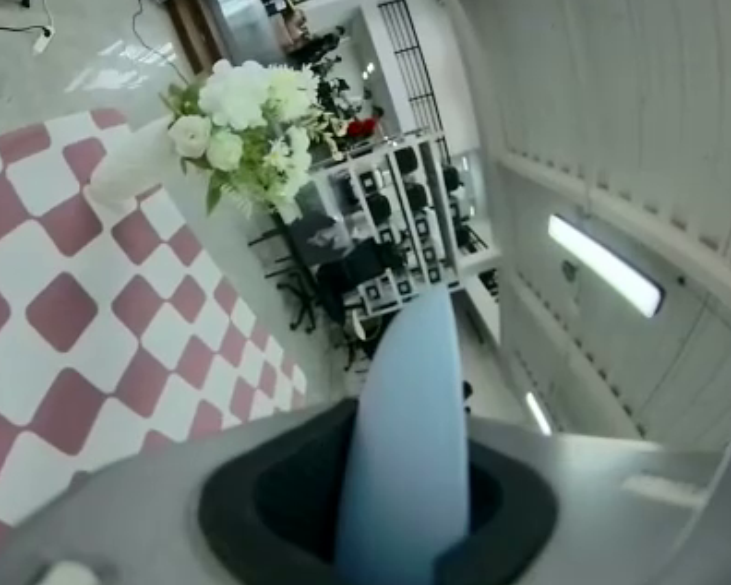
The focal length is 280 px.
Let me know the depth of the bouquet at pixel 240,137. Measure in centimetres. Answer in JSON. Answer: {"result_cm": 24.4}
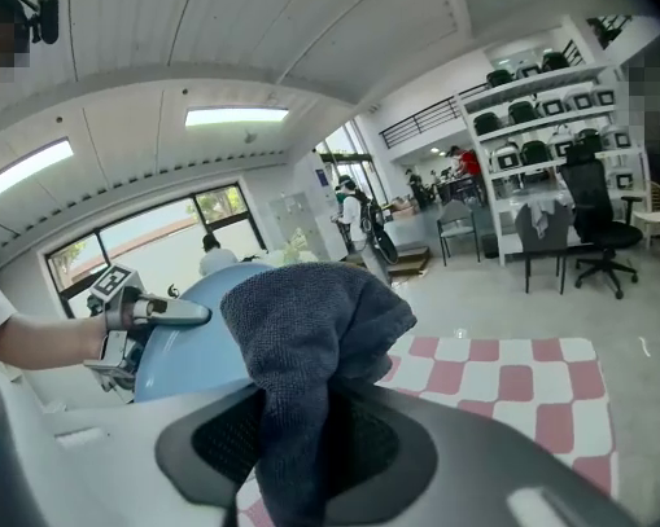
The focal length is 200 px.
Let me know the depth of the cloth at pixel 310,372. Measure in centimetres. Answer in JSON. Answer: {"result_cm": 7.8}
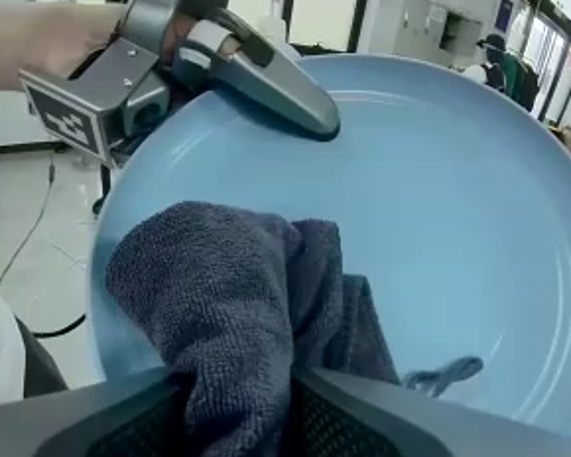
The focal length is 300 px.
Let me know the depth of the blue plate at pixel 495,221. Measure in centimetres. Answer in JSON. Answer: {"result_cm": 16.5}
